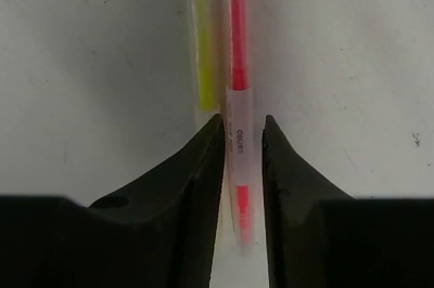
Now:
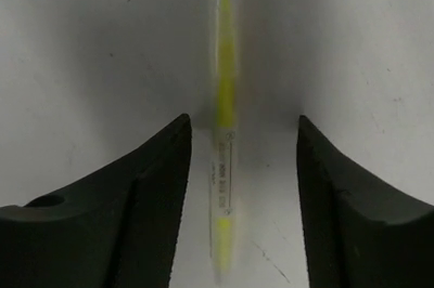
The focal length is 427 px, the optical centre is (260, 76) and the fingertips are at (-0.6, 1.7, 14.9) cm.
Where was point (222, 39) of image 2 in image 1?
[200, 31]
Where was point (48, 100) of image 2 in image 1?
[41, 99]
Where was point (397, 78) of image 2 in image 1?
[350, 57]
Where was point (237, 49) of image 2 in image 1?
[209, 40]
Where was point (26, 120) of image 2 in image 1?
[23, 120]
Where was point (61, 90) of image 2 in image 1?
[52, 89]
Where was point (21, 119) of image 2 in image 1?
[18, 119]
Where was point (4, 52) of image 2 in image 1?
out of view
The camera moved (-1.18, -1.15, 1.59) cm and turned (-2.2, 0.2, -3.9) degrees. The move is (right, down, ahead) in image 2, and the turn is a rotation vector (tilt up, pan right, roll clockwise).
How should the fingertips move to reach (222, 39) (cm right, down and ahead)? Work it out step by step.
Match in image 1: (200, 31)
Lens distortion: small
Without the rotation = (200, 31) rotated by (2.2, -0.2, 3.9) degrees = (202, 10)
Shift in y = 10 − 39 = -29 px
Pixels from centre = 10 − 76 = -66 px
Depth = (focal length × move down − pixels from centre × move ahead) ÷ shift = (427 × (-1.15) − (-66) × 1.59) ÷ (-29) = (-491.05 − (-104.94)) ÷ (-29) = -386.11 ÷ (-29) = 13.3 cm
Right of the camera = (x − centre x) × depth ÷ focal length = (222 − 260) × 13.3 ÷ 427 = -1.2 cm
Down from the camera = (y − centre y) × depth ÷ focal length = (39 − 76) × 13.3 ÷ 427 = -1.2 cm
From the fingertips = (right, down, depth) − fingertips = (-1.2, -1.2, 13.3) − (-0.6, 1.7, 14.9) = (-0.6, -2.9, -1.6) cm
Between the fingers? no
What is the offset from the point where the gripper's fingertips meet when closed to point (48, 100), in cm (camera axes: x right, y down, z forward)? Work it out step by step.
Match in image 1: (41, 99)
Lens distortion: small
Without the rotation = (41, 99) rotated by (2.2, -0.2, 3.9) degrees = (39, 68)
Shift in y = 68 − 100 = -32 px
Pixels from centre = 68 − 76 = -8 px
Depth = (focal length × move down − pixels from centre × move ahead) ÷ shift = (427 × (-1.15) − (-8) × 1.59) ÷ (-32) = (-491.05 − (-12.72)) ÷ (-32) = -478.33 ÷ (-32) = 14.9 cm
Right of the camera = (x − centre x) × depth ÷ focal length = (48 − 260) × 14.9 ÷ 427 = -7.4 cm
Down from the camera = (y − centre y) × depth ÷ focal length = (100 − 76) × 14.9 ÷ 427 = 0.8 cm
From the fingertips = (right, down, depth) − fingertips = (-7.4, 0.8, 14.9) − (-0.6, 1.7, 14.9) = (-6.8, -0.9, 0.0) cm
Between the fingers? no
